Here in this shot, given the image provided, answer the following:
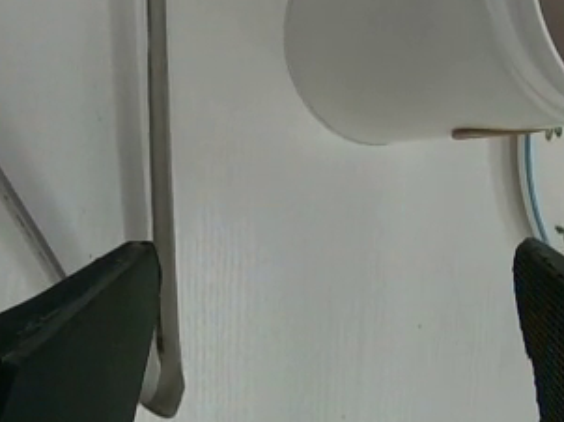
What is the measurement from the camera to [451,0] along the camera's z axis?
0.255 metres

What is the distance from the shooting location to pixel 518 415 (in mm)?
438

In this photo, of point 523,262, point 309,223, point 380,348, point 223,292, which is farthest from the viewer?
point 380,348

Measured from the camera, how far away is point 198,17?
1.080 feet

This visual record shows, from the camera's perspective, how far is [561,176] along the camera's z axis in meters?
0.444

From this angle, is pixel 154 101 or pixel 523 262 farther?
pixel 154 101

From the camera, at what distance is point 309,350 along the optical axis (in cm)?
36.2

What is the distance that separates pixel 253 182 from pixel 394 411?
0.147 m

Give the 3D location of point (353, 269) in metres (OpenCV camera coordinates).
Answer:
(0.037, 0.030, 0.376)

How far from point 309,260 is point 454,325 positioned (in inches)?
4.16

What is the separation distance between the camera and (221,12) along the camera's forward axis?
0.335 meters

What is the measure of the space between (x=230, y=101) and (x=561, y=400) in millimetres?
245

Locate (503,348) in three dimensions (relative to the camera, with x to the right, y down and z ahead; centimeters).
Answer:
(13.2, 8.1, 43.1)

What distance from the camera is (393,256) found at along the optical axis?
38.8cm

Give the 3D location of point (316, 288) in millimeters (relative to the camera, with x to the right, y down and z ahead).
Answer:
(18, 38, 364)

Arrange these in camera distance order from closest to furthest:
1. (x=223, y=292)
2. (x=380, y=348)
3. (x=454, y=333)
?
1. (x=223, y=292)
2. (x=380, y=348)
3. (x=454, y=333)

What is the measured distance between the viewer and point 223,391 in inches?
13.38

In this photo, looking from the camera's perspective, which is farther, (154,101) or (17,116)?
(154,101)

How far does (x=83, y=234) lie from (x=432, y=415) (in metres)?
0.216

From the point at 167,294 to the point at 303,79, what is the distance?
11.9 cm

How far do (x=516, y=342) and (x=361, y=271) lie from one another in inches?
4.95

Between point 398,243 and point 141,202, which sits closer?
point 141,202

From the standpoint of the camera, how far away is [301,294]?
36.0cm
